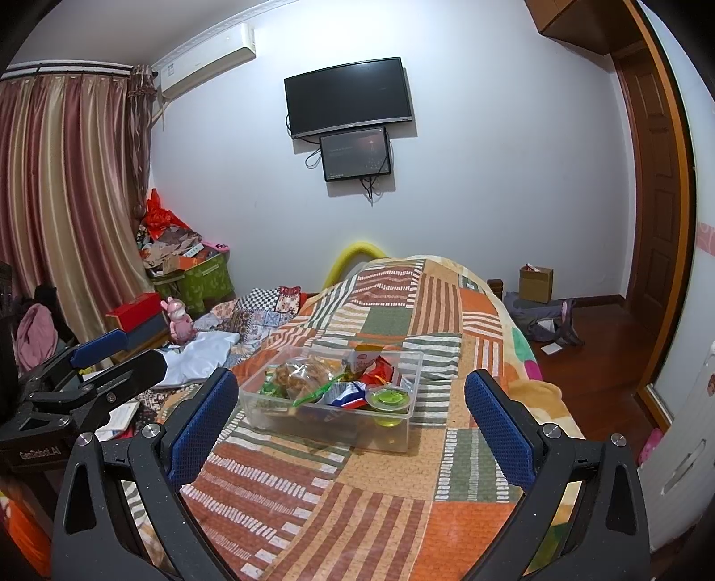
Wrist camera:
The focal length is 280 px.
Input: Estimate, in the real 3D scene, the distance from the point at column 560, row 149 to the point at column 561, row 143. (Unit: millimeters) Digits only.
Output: 43
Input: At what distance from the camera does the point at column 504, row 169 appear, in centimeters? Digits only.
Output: 137.2
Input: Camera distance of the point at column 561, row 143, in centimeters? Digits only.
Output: 119.0
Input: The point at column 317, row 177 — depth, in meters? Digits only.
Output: 1.621
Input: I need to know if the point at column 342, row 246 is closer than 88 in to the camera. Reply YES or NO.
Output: YES
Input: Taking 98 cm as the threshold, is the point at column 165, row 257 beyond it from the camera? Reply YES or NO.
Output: YES
